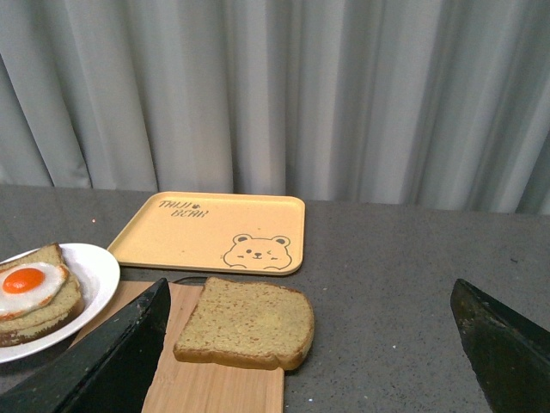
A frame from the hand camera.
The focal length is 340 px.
Comparing the fried egg and the wooden cutting board seen at (195, 387), the object at the greater distance from the gripper's fingertips is the fried egg.
To place the bread slice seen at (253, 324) at the fried egg, the robot would have to move it horizontally to the left in the image.
Sliding the wooden cutting board seen at (195, 387) over to the bread slice would move it in the image in this vertical direction: up.
